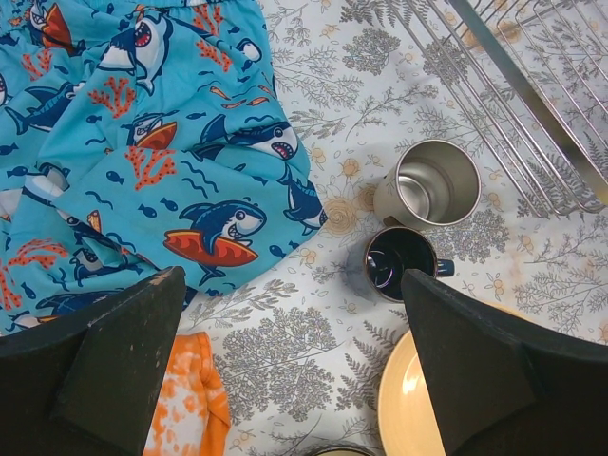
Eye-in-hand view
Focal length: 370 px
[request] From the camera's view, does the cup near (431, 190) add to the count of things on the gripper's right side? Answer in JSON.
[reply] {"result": "yes"}
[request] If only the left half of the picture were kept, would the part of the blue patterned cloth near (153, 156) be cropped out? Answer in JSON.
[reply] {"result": "no"}
